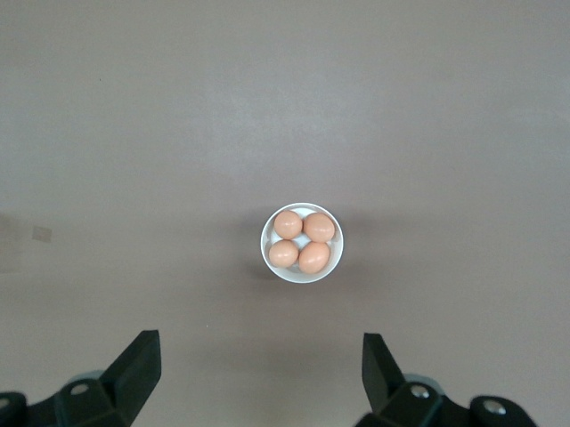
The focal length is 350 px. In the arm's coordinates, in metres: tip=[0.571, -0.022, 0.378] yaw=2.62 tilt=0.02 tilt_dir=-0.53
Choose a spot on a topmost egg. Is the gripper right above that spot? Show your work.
Topmost egg: pixel (288, 224)
Where the gripper would land: (281, 229)
Offset right in the picture ≈ 0.010 m
Offset up in the picture ≈ 0.007 m
Picture right, in the arm's axes = (cos(yaw), sin(yaw)) = (cos(2.62), sin(2.62)) = (-0.867, 0.498)
Picture up, in the arm's axes = (-sin(yaw), cos(yaw)) = (-0.498, -0.867)
Move = offset right × picture right + offset up × picture up = 0.010 × (-0.867, 0.498) + 0.007 × (-0.498, -0.867) = (-0.012, -0.001) m
Goal = tip + move = (0.571, -0.022) + (-0.012, -0.001) = (0.559, -0.023) m
Length of the move = √((-0.012)² + (-0.001)²) = 0.012 m
Lined up (within 0.02 m)? 0.012 < 0.02, so yes
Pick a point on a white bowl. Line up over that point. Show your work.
White bowl: pixel (294, 275)
Where the gripper would land: (281, 229)
Offset right in the picture ≈ 0.018 m
Offset up in the picture ≈ -0.073 m
Picture right, in the arm's axes = (cos(yaw), sin(yaw)) = (cos(2.62), sin(2.62)) = (-0.867, 0.498)
Picture up, in the arm's axes = (-sin(yaw), cos(yaw)) = (-0.498, -0.867)
Move = offset right × picture right + offset up × picture up = 0.018 × (-0.867, 0.498) + (-0.073) × (-0.498, -0.867) = (0.021, 0.072) m
Goal = tip + move = (0.571, -0.022) + (0.021, 0.072) = (0.592, 0.050) m
Length of the move = √(0.021² + 0.072²) = 0.075 m
Lined up to begin with (within 0.02 m)? 0.075 ≥ 0.02, so no
